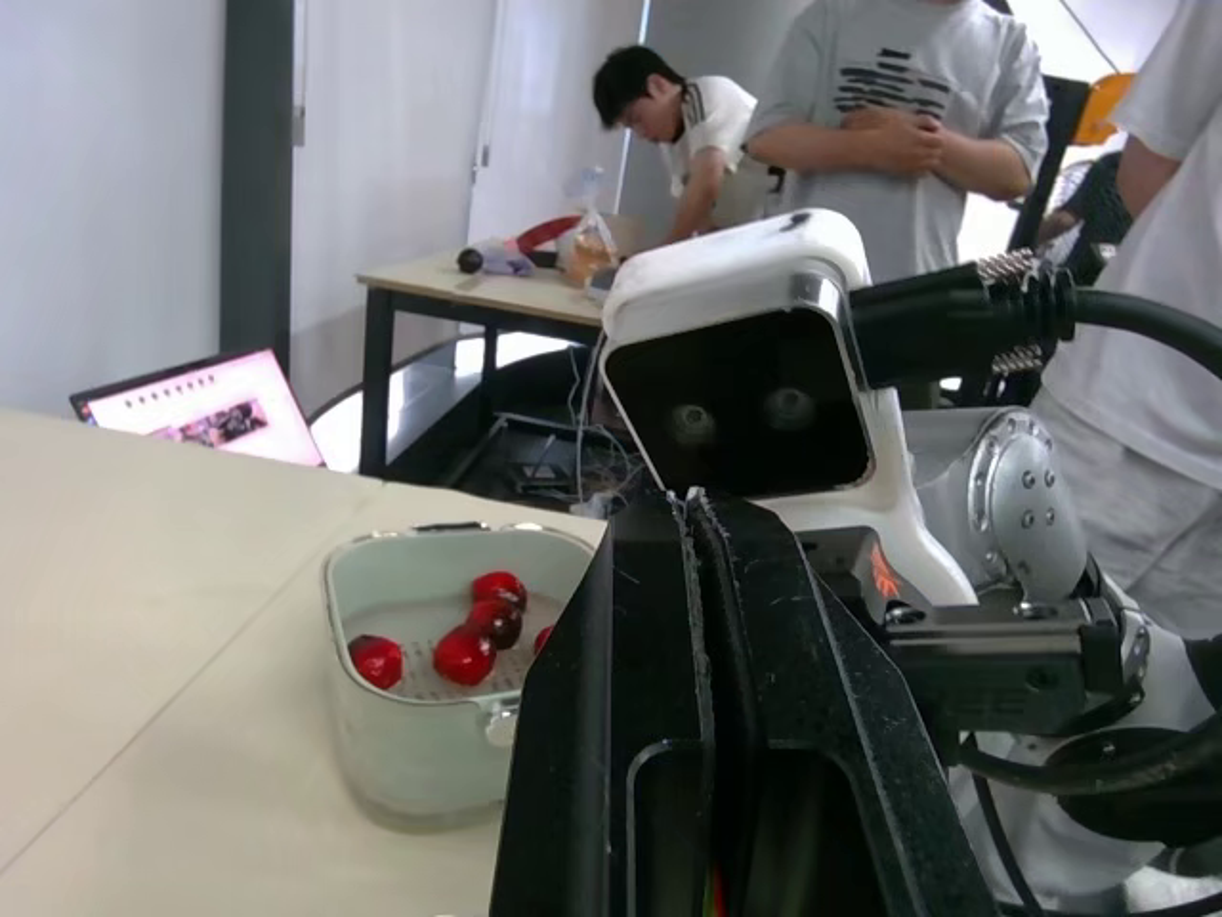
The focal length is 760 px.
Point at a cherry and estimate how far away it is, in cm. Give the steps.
Location: (464, 654)
Edge pixels: (437, 642), (492, 669)
Apparent size = sqrt((492 - 437)^2 + (669 - 642)^2) = 61 px
True size ≈ 3.0 cm
Depth = focal length * true size / apparent size = 760 * 3.0 / 61 = 37.4 cm
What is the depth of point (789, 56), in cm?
117.1
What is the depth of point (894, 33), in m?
1.10
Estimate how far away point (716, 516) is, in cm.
8.1
